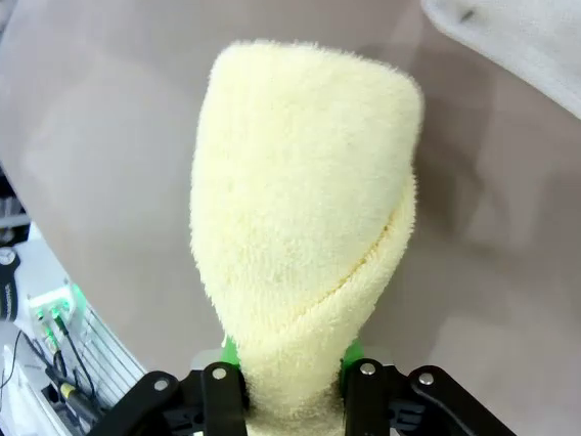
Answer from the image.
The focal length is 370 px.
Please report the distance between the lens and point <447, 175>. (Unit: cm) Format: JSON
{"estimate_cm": 16.9}
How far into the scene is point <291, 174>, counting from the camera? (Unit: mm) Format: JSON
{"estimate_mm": 99}
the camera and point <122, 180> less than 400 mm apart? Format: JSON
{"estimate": true}
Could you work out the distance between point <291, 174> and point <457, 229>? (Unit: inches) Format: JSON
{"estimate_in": 4.3}
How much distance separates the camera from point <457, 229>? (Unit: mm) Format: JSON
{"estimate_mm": 169}
